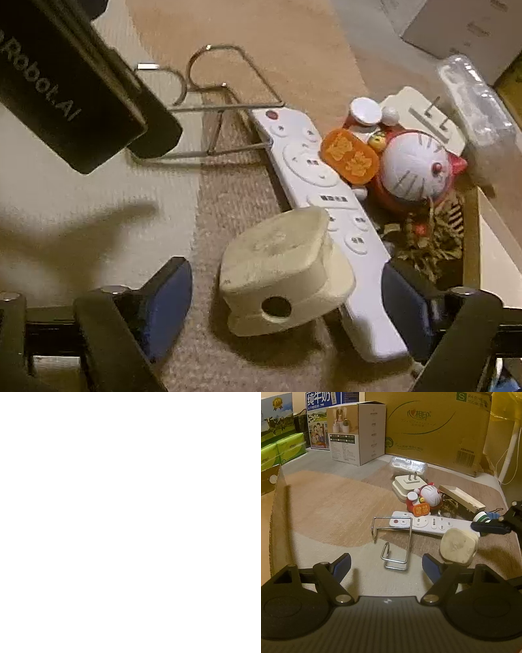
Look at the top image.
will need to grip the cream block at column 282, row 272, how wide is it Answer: 3.7cm
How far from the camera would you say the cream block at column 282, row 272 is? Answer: 12.4cm
